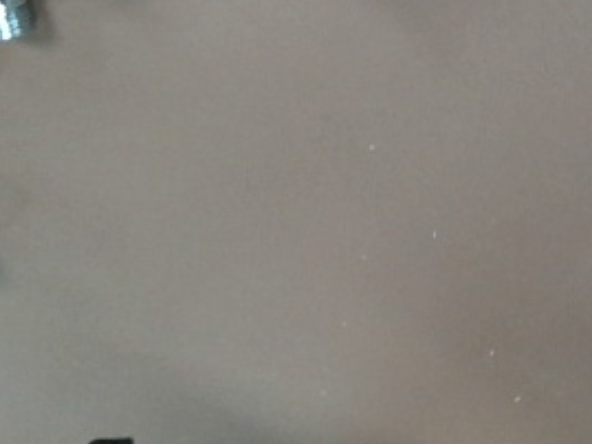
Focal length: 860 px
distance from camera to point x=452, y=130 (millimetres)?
It's roughly 304 millimetres from the lens.

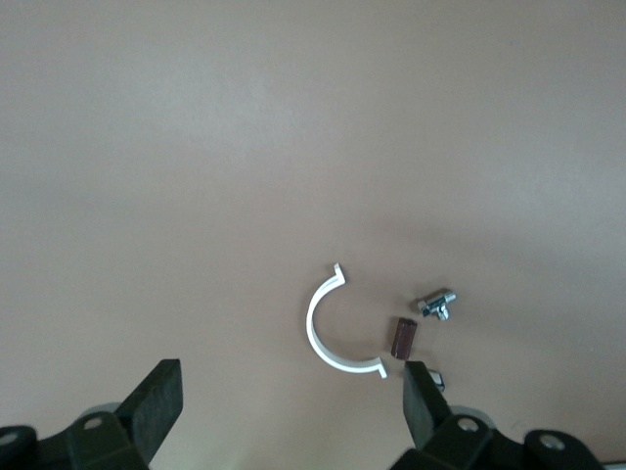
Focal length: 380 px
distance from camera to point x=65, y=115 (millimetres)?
It's roughly 587 millimetres from the lens.

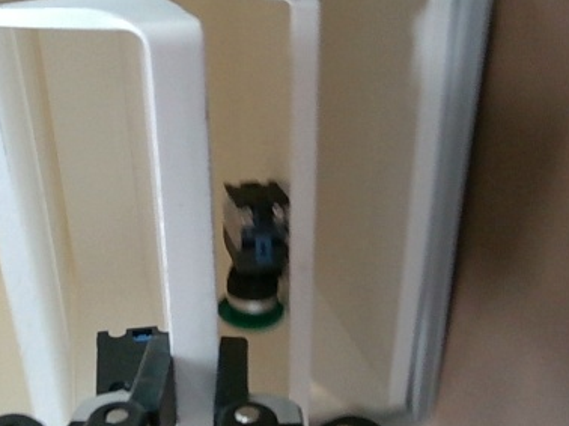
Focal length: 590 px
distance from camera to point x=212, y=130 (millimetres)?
It's roughly 342 millimetres from the lens.

